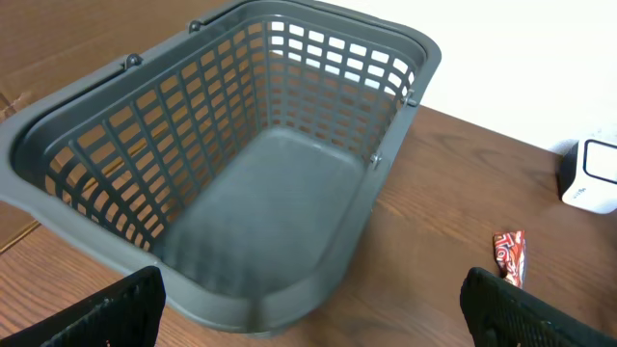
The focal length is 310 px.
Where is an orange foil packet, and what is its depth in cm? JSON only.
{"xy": [508, 241], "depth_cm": 50.3}
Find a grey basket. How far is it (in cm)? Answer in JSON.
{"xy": [200, 162], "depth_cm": 49.9}
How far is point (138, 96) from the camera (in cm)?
35.2
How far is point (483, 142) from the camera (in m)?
0.698
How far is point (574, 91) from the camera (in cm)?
60.1
